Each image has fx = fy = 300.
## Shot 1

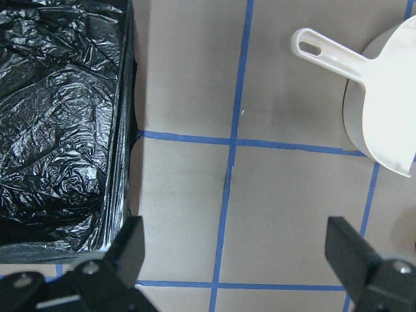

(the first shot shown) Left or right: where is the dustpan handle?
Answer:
Right.
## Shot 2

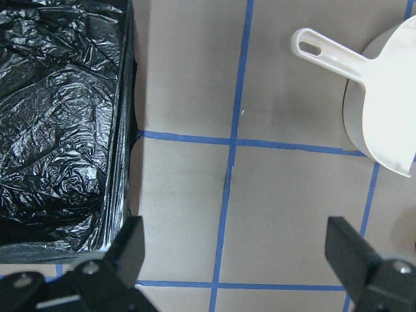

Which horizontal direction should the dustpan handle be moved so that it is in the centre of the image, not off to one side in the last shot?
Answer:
Left.
